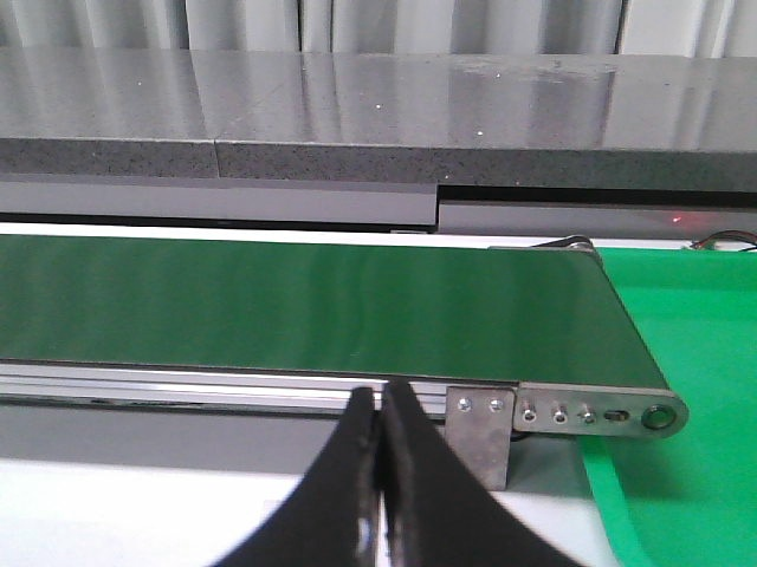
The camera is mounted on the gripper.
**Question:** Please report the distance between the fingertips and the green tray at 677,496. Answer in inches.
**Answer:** 10.2 inches.

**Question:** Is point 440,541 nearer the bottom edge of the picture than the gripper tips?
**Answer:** Yes.

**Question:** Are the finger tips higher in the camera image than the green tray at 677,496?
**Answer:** Yes.

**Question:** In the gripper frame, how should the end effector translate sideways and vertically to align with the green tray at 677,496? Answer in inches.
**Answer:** 6.0 inches to the right / 5.8 inches down.

